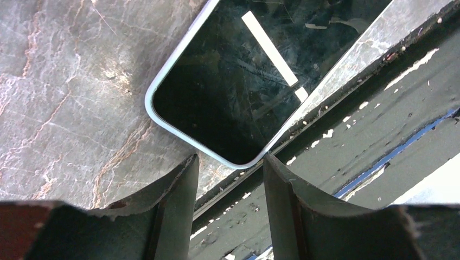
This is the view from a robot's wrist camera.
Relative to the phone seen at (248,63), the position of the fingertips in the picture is lower.
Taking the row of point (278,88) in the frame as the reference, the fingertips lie below it.
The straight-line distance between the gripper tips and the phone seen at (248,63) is 0.061 metres.
